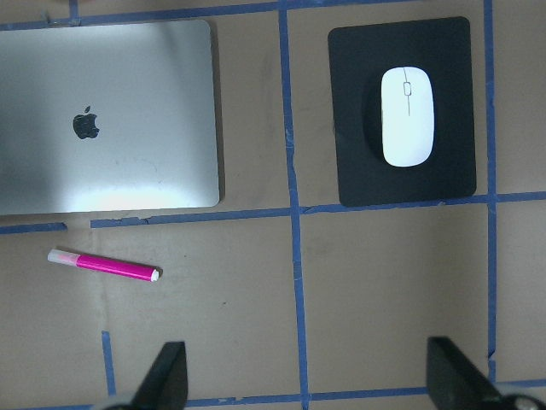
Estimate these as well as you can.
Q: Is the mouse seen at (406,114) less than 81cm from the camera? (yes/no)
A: Yes
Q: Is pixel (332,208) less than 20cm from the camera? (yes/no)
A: No
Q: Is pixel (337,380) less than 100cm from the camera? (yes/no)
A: Yes
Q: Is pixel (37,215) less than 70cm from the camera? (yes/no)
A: Yes
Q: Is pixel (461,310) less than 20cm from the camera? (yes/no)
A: No
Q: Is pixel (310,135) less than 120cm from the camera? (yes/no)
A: Yes
